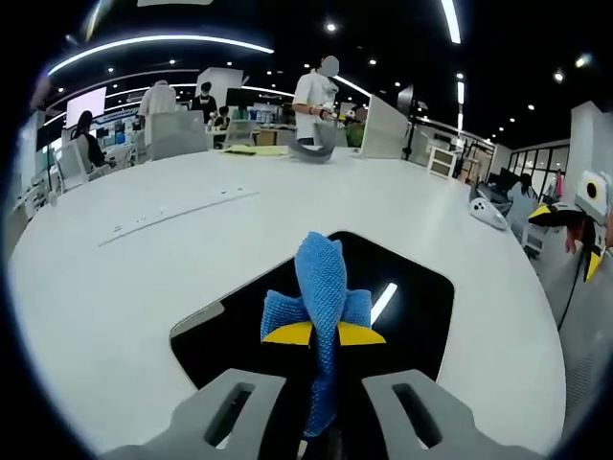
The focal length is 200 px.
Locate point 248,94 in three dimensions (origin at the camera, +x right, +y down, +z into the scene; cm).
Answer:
(-130.0, -264.2, 298.1)

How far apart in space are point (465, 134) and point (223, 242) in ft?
21.51

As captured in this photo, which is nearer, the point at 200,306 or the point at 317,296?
the point at 317,296

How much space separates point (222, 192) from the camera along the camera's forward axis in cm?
33.1

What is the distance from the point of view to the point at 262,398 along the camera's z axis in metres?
0.04

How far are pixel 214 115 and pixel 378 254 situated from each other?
4236mm

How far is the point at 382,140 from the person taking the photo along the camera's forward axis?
108.8 centimetres

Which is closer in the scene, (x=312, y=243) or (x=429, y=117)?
(x=312, y=243)

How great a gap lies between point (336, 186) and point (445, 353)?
395 millimetres

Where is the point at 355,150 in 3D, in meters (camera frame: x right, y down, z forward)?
(0.264, -0.581, 1.302)

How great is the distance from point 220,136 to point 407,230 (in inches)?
123.07

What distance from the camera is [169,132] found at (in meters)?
0.98

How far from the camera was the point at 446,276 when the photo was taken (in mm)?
206

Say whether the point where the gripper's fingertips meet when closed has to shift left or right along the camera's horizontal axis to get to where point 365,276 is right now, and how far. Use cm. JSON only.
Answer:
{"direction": "right", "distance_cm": 4.8}

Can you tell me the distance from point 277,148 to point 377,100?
1.931 feet

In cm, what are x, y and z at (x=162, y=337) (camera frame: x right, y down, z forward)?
(-10.8, 7.2, 9.6)

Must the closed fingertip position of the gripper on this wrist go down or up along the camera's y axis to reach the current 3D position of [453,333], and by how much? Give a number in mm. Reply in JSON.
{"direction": "down", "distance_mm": 36}

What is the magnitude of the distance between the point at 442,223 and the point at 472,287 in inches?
7.83

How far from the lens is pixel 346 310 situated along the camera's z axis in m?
0.13

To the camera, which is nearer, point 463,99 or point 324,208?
point 324,208

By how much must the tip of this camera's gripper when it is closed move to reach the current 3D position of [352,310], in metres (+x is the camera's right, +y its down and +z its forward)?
(0.026, 0.000, 0.002)

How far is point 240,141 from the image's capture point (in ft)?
8.46

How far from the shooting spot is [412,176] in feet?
2.70

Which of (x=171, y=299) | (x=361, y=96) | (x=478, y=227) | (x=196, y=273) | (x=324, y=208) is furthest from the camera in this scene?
(x=361, y=96)

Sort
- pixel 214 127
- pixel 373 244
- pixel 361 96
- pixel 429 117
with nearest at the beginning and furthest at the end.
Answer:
pixel 373 244
pixel 214 127
pixel 429 117
pixel 361 96

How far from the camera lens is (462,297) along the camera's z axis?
175 millimetres

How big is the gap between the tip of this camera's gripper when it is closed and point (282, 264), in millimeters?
68
